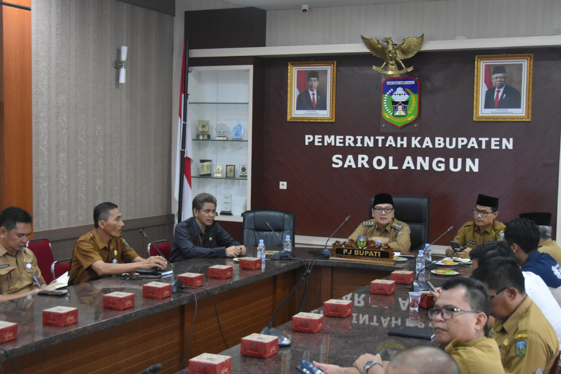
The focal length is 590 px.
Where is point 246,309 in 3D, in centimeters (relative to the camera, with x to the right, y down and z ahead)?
(-21, 77, 370)

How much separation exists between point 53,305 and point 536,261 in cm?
257

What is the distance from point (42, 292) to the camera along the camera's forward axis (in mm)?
2945

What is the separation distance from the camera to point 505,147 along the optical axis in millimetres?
5585

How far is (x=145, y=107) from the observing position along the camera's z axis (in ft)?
20.2

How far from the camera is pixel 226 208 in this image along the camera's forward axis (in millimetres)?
6424

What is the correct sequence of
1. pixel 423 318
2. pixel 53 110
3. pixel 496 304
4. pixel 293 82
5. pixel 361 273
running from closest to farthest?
pixel 496 304, pixel 423 318, pixel 361 273, pixel 53 110, pixel 293 82

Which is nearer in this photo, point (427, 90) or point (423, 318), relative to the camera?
point (423, 318)

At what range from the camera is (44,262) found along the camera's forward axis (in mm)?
4587

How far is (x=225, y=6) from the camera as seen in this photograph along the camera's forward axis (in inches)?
248

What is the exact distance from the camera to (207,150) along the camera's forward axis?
647 centimetres

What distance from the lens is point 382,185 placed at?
602 cm

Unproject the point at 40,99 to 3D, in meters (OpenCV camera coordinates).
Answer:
(-2.01, -0.73, 4.94)

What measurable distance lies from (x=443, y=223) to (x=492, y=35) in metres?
1.83

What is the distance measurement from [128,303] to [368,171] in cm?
375

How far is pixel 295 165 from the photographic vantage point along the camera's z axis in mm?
6330

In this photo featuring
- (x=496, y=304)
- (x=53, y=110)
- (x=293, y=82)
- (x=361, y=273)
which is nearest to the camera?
(x=496, y=304)

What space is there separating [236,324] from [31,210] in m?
2.15

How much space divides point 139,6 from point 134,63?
23.3 inches

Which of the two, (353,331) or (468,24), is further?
(468,24)

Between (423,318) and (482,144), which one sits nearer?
(423,318)

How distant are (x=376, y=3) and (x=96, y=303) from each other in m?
4.25

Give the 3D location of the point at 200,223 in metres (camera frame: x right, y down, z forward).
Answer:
(-0.60, 0.28, 4.47)
